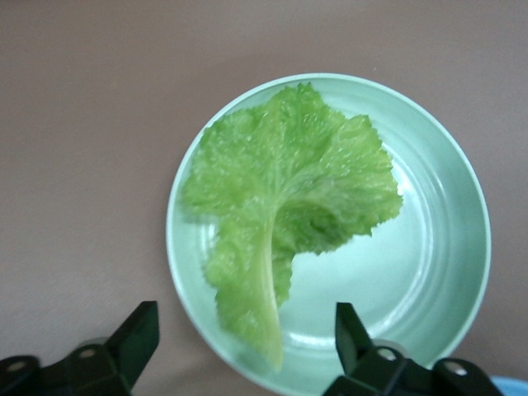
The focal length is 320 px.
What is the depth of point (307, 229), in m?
0.202
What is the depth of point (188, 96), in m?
0.229
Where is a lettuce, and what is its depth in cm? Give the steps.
Position in the image: (292, 177)
Endpoints: (213, 285), (344, 115)
Span in pixels = sqrt((344 - 213)**2 + (285 - 115)**2) = 215 px
Actual span ~ 14.0 cm
Distance from the camera = focal length * actual span / span in pixels = 320 * 14.0 / 215 = 20.8 cm
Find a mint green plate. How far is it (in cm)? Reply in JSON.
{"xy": [413, 278], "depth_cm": 21.2}
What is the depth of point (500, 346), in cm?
21.2
